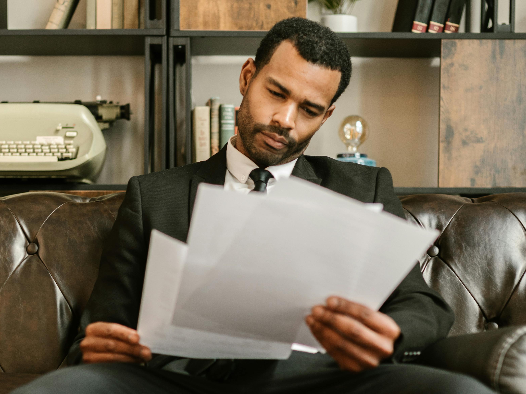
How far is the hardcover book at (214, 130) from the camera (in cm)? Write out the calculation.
Opposite edges: (213, 97), (217, 152)
True size ≈ 16.3 cm
Apparent size = sqrt((217 - 213)^2 + (152 - 97)^2) = 55 px
Focal length ≈ 780 px
Distance = focal length * true size / apparent size = 780 * 16.3 / 55 = 231.2 cm
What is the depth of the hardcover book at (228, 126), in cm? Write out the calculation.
Opposite edges: (222, 103), (222, 147)
True size ≈ 13.0 cm
Apparent size = 147 - 103 = 44 px
Distance = focal length * true size / apparent size = 780 * 13.0 / 44 = 230.5 cm
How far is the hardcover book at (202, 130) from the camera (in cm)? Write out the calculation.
Opposite edges: (200, 106), (201, 161)
True size ≈ 16.5 cm
Apparent size = sqrt((201 - 200)^2 + (161 - 106)^2) = 55 px
Distance = focal length * true size / apparent size = 780 * 16.5 / 55 = 234.0 cm
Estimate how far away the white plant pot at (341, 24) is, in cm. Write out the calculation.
Opposite edges: (320, 22), (357, 23)
True size ≈ 11.4 cm
Apparent size = sqrt((357 - 320)^2 + (23 - 22)^2) = 37 px
Distance = focal length * true size / apparent size = 780 * 11.4 / 37 = 240.3 cm
